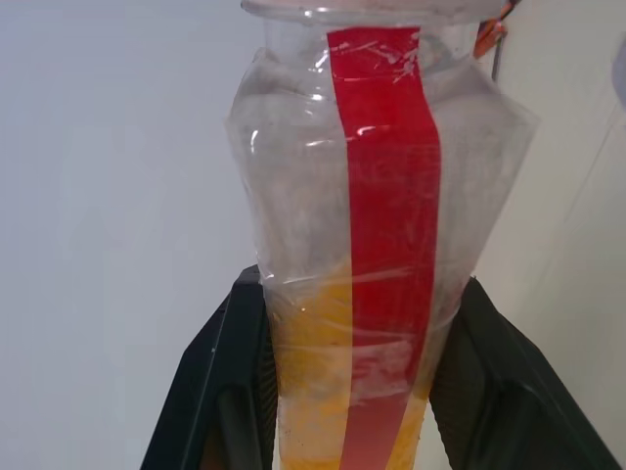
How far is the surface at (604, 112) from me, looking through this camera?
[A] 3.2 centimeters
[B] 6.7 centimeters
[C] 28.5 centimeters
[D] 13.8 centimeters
[C]
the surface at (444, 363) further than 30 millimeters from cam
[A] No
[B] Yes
[B]
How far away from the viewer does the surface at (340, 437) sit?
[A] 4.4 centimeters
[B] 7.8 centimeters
[B]
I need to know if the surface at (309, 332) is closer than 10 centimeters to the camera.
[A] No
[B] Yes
[B]
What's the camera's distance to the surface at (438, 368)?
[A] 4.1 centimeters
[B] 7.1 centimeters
[B]
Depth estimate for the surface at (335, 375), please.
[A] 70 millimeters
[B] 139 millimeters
[A]
